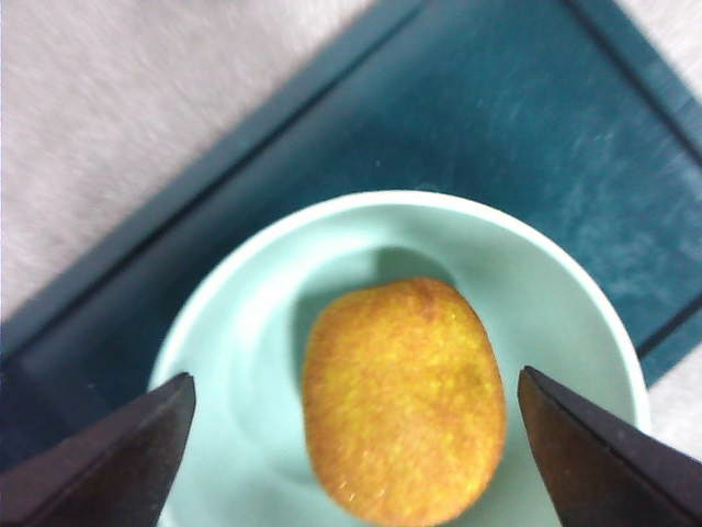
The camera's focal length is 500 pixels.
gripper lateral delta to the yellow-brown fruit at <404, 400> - 1.1 centimetres right.
